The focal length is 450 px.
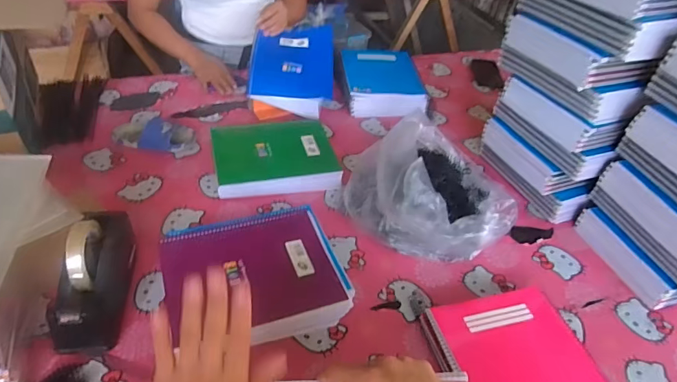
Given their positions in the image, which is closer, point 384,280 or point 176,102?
point 384,280

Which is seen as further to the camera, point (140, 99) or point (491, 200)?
point (140, 99)

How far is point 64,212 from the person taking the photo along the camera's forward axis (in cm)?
52.0

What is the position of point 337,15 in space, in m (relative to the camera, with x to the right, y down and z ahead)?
(-0.007, -1.042, 2.700)

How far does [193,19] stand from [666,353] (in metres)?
1.335

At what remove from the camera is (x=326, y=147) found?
3.269 ft

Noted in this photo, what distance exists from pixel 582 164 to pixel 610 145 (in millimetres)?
73

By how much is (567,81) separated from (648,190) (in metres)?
0.231

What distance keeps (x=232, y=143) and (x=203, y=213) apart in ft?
0.567

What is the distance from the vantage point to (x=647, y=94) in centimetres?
75.3

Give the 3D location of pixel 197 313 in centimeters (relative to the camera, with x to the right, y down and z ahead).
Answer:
(-11.9, 10.4, 36.9)

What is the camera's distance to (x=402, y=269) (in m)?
0.812

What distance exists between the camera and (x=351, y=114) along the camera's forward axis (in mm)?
1198

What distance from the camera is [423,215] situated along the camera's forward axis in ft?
2.551

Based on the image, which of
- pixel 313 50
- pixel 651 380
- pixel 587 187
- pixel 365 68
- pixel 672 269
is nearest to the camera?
pixel 651 380

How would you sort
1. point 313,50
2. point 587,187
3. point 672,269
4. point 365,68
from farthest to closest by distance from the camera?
point 365,68 > point 313,50 > point 587,187 > point 672,269

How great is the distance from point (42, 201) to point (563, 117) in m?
0.850

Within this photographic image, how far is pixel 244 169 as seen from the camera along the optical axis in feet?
3.045

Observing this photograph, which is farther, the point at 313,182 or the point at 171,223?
the point at 313,182

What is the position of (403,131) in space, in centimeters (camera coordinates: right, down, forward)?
(12.5, -11.4, 87.5)

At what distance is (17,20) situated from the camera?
2.802ft

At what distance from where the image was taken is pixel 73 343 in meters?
0.597

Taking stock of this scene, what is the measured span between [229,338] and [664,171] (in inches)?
29.24
